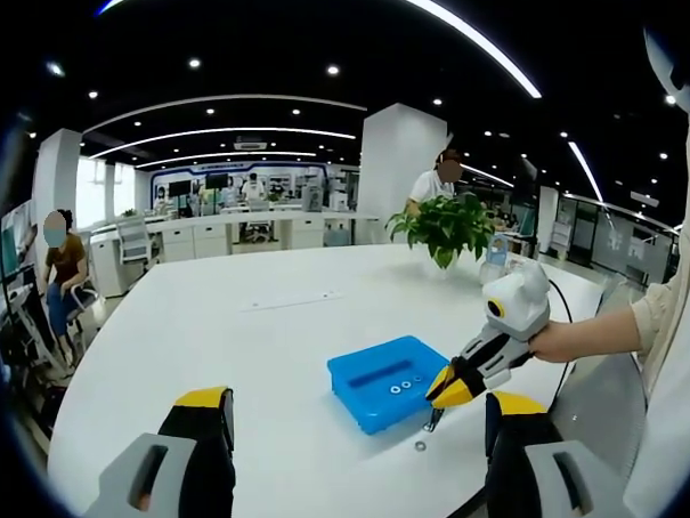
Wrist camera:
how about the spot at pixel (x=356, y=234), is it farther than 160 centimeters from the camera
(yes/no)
Yes
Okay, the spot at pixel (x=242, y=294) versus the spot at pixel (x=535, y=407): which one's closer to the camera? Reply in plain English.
In this photo, of the spot at pixel (x=242, y=294) and the spot at pixel (x=535, y=407), the one closer to the camera is the spot at pixel (x=535, y=407).
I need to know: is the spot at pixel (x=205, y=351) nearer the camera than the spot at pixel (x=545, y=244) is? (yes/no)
Yes
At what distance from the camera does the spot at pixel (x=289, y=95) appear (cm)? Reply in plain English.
The picture puts the spot at pixel (x=289, y=95) at a depth of 296 centimeters.
